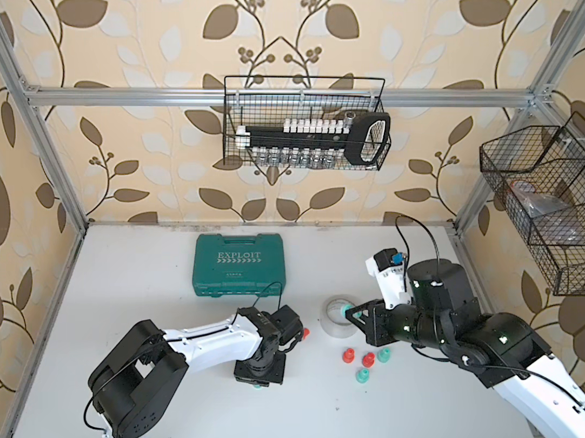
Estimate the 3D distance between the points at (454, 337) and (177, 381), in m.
0.35
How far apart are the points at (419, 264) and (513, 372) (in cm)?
17.3
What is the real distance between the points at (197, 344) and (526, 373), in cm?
39.3
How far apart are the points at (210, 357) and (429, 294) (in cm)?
30.8
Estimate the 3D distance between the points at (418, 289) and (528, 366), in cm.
14.6
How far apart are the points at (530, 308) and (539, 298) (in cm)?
4.6
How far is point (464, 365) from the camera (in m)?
0.48
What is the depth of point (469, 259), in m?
1.20
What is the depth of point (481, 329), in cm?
48.3
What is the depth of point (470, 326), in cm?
51.5
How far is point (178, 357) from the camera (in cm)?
50.0
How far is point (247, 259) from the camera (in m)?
1.08
